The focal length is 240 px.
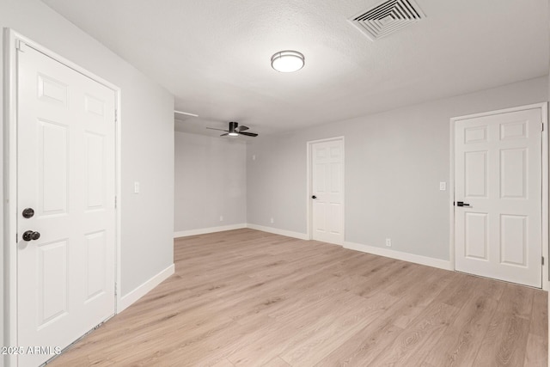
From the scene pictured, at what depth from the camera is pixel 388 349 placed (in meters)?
1.88

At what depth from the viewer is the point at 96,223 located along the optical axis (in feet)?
7.08

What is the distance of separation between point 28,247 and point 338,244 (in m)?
4.68

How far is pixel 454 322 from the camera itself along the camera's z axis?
2.23 metres

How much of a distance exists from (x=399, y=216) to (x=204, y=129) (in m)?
4.53

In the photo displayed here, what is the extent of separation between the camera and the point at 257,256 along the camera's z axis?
4359 mm

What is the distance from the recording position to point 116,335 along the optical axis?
204 centimetres

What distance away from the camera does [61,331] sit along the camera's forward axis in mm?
1831

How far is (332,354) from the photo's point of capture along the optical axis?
1817mm

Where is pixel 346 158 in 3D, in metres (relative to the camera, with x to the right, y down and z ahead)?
(1.44, -0.50, 4.92)

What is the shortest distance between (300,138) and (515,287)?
171 inches

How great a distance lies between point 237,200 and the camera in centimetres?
715

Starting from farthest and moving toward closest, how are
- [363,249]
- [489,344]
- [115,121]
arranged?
[363,249] > [115,121] > [489,344]

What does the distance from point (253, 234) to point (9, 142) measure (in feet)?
17.0

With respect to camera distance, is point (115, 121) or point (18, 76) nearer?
point (18, 76)

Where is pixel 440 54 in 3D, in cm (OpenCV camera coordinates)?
(165, -129, 244)

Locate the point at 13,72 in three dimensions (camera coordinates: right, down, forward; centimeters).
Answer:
(-161, -68, 150)

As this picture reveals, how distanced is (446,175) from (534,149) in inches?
37.8

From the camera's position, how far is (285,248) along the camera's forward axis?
4891 mm

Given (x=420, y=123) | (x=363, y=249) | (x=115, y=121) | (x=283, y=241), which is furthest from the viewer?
(x=283, y=241)

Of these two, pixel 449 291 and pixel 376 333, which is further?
pixel 449 291

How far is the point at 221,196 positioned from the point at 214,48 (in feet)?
15.9

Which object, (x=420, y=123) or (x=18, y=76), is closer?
(x=18, y=76)
